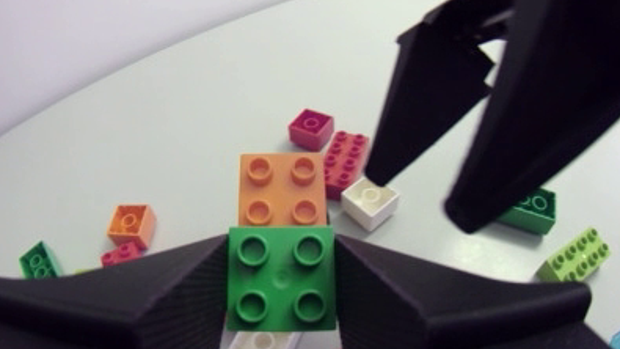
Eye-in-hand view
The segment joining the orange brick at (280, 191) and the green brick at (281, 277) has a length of 4 cm.
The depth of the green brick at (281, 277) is 10 cm.
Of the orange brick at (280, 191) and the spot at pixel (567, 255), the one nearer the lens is the orange brick at (280, 191).
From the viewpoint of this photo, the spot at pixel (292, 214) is 12 cm away.
